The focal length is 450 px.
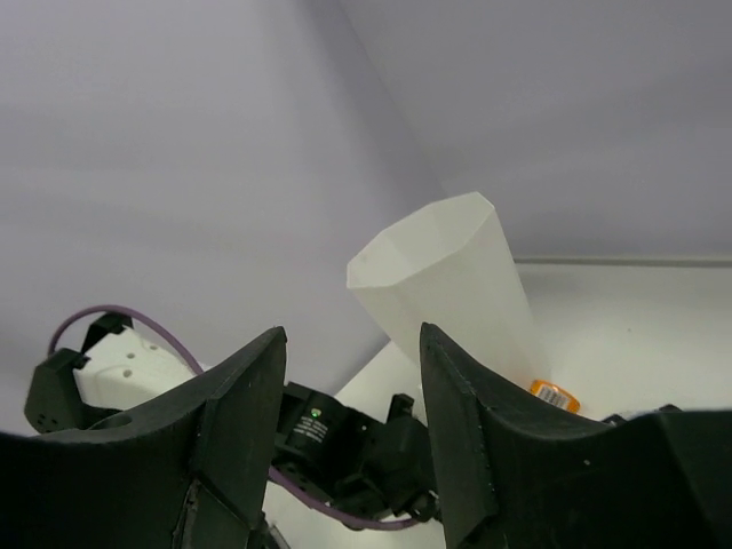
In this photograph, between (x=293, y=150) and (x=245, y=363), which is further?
(x=293, y=150)

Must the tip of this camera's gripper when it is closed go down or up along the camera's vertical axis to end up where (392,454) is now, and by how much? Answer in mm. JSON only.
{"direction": "down", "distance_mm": 116}

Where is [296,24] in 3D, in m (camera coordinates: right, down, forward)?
(-0.137, -0.484, 0.858)

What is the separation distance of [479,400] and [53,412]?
1.521ft

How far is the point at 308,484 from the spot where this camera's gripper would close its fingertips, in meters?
0.268

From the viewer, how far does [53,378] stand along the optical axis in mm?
389

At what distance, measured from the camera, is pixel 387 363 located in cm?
91.9

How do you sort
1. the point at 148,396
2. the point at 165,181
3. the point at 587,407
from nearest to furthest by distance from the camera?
the point at 148,396 < the point at 587,407 < the point at 165,181

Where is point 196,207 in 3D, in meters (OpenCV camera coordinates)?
(-0.304, -0.124, 0.796)

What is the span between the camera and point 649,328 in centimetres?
63.5

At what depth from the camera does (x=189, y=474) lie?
6.9cm

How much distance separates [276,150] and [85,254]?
1.226ft

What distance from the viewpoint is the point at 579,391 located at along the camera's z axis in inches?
23.92

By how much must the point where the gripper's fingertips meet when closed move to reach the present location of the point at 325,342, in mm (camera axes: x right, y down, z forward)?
(-84, 116, 797)

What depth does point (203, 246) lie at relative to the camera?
807 millimetres

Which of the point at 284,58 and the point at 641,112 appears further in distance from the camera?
the point at 284,58

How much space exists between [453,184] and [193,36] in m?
0.597

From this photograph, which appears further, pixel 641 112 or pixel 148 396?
pixel 641 112

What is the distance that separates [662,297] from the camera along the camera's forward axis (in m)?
0.671

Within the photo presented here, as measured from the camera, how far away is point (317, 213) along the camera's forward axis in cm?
91.3

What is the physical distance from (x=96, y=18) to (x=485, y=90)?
65.0 cm

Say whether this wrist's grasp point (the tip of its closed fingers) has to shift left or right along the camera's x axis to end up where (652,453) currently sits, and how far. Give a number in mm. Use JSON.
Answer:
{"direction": "right", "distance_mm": 26}

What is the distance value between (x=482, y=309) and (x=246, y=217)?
1.635 feet

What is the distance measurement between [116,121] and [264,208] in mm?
278

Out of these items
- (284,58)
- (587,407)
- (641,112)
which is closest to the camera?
(587,407)

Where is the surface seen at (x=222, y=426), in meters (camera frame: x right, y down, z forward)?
(-0.027, 0.028, 0.084)

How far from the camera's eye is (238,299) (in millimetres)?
848
